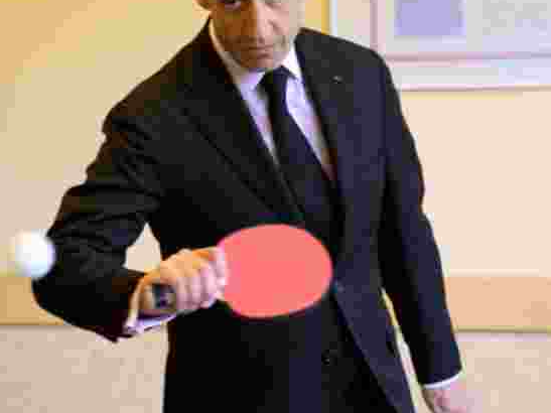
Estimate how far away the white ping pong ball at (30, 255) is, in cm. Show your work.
Edge pixels: (33, 229), (33, 280)
Actual size ≈ 5.8 cm
Size in the image = 280 - 229 = 51 px
Focal length ≈ 1590 px
Distance from the camera = focal length · actual size / size in the image = 1590 · 5.8 / 51 = 180.8 cm
